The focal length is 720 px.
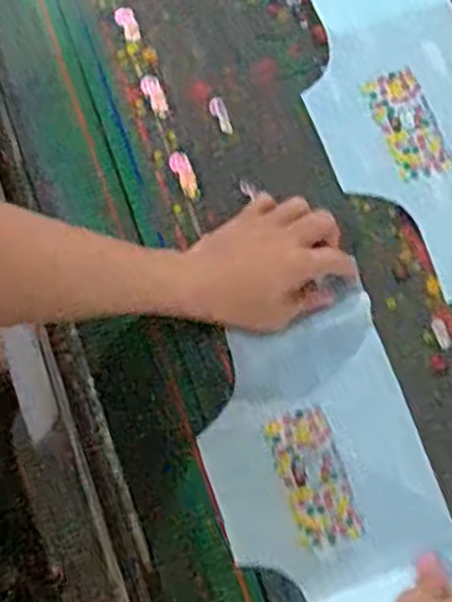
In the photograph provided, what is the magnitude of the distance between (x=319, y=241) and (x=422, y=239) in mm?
108

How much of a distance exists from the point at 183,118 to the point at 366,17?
0.197 meters

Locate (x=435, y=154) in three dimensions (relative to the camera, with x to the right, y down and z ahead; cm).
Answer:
(18.0, -12.9, 65.2)

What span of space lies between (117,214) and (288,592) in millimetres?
330

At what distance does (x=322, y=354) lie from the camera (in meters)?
0.604

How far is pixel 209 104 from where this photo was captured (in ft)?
2.065

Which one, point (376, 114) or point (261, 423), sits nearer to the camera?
point (261, 423)

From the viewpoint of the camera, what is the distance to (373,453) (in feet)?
1.979

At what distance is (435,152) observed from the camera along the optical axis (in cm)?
65.2

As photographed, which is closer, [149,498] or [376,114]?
[149,498]

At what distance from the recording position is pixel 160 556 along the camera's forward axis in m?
0.575

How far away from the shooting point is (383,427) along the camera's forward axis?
1.995 feet

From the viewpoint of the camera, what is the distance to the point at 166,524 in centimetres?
57.7

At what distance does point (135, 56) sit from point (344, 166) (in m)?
0.208

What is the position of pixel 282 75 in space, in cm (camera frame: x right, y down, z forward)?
(5.0, -20.2, 64.4)

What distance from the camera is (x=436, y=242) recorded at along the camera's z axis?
638 mm

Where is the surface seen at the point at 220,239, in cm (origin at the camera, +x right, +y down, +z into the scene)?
(-0.6, -5.0, 58.6)

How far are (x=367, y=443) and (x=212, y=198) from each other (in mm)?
235

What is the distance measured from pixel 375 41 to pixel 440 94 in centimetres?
7.6

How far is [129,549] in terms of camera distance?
573mm
